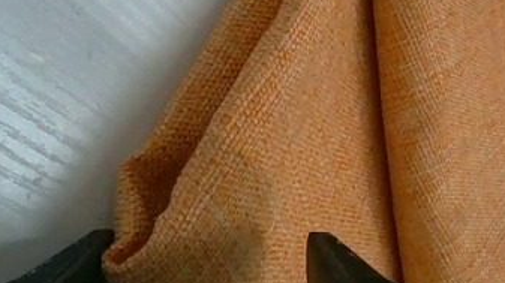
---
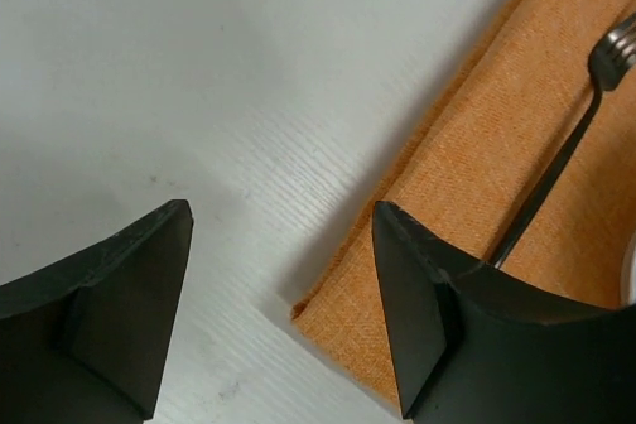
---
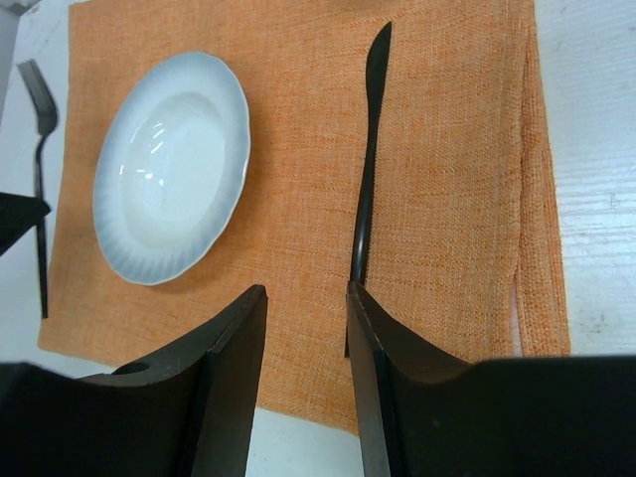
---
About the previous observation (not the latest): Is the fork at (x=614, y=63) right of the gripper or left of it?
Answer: right
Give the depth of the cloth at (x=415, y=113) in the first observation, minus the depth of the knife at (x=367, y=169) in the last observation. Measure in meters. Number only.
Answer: -0.057
